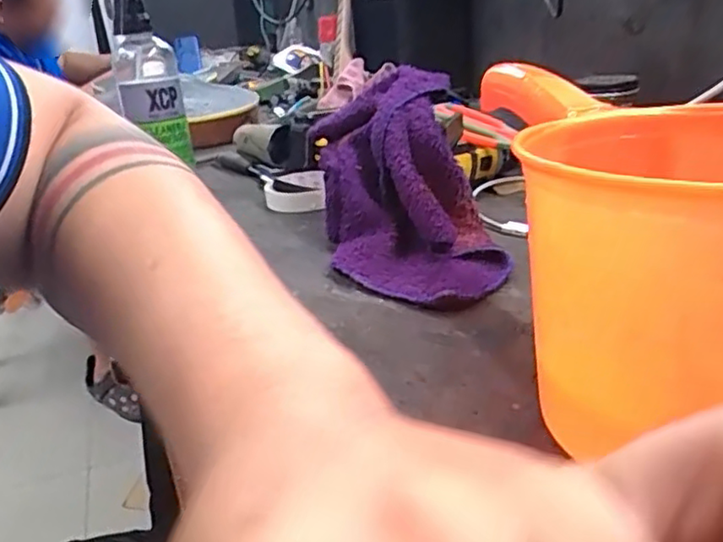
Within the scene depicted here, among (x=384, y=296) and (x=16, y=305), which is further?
(x=16, y=305)

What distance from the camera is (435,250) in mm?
486

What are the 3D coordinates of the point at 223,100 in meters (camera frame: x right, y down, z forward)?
(-0.228, -0.282, 1.084)

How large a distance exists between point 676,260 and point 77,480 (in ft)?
5.66

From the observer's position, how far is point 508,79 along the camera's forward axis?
0.39 meters

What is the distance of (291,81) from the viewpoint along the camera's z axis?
146.0cm

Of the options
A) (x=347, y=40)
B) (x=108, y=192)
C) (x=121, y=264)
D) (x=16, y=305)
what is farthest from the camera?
(x=16, y=305)

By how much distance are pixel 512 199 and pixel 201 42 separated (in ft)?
6.21

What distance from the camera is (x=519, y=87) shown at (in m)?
0.38

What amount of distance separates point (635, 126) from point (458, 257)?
0.18 meters

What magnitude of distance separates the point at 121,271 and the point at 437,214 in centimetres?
27.8

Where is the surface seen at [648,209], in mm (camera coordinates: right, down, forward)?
(87, -19, 200)

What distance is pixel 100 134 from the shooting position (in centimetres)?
31.1

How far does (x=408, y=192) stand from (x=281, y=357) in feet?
1.01

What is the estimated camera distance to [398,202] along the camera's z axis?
49.9 centimetres

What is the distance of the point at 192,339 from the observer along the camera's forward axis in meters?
0.21

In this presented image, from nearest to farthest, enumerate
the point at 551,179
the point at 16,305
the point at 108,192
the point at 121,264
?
the point at 551,179 → the point at 121,264 → the point at 108,192 → the point at 16,305

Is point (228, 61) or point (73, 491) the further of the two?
point (228, 61)

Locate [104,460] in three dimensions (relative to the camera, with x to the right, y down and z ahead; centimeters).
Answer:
(-64.6, 47.6, 164.8)

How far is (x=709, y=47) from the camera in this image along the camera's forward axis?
76.9 cm

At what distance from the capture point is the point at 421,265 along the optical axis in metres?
0.48

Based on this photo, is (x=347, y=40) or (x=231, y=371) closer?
(x=231, y=371)

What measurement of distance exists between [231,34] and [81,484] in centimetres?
147.5
